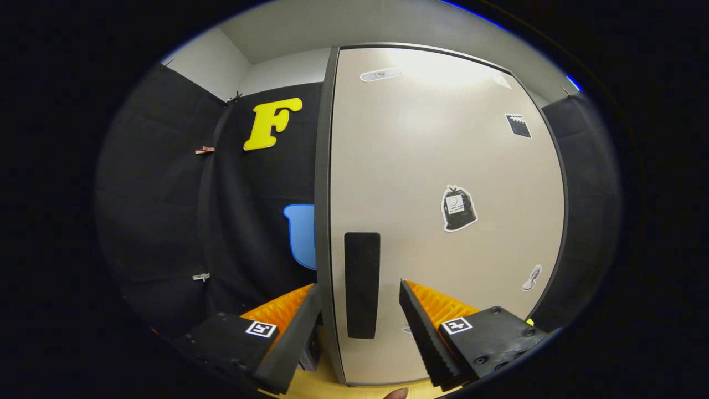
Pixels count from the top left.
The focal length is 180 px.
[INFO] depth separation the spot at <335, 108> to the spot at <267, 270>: 44.1 cm
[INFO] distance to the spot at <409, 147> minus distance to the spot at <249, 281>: -46.0 cm
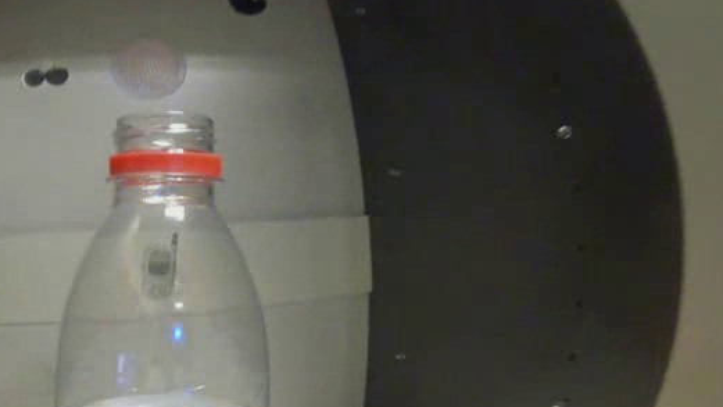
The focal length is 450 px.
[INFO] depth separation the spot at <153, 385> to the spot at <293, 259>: 26.8 cm
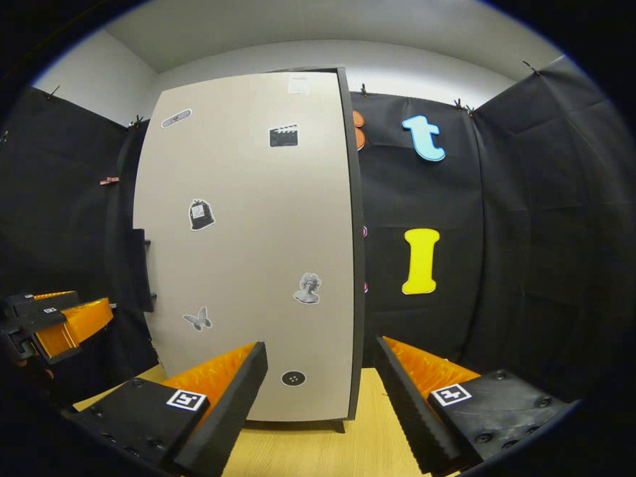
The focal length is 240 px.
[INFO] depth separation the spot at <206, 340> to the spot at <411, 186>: 49.5 cm
